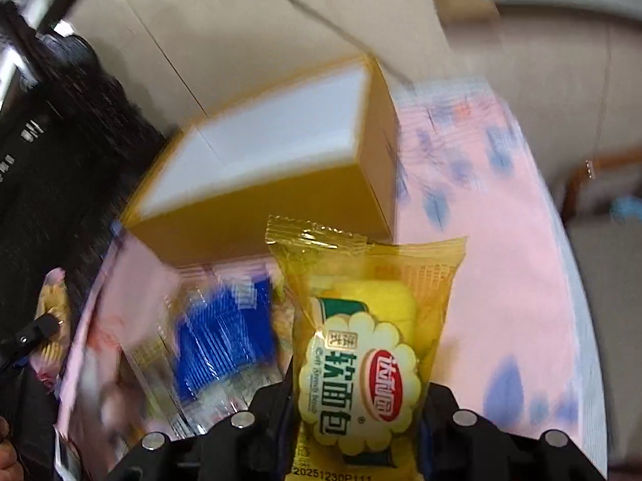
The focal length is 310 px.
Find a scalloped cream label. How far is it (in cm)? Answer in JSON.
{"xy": [359, 383], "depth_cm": 8.8}
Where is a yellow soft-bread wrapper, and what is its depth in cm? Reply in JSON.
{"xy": [371, 305], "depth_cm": 9.7}
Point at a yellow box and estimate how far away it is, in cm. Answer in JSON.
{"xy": [309, 148], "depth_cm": 45.9}
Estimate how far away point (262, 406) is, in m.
0.085
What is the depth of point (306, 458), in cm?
8.5
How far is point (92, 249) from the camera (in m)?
0.435
